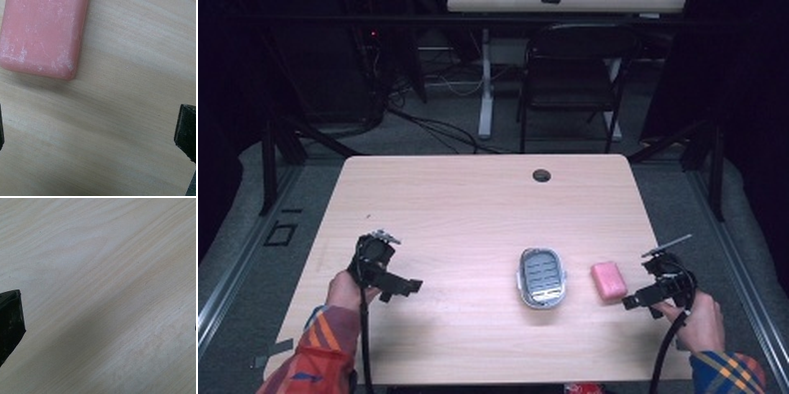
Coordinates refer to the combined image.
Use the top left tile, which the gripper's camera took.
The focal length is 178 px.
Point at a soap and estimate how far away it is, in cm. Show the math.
Position in the image: (41, 37)
Opposite edges: (0, 27), (81, 40)
Size in the image = √((81 - 0)² + (40 - 27)²) = 82 px
Physical size ≈ 5.2 cm
Distance from the camera = focal length · physical size / size in the image = 178 · 5.2 / 82 = 11.3 cm
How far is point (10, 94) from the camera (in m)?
0.144
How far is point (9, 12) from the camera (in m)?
0.112
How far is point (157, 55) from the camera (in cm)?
13.3
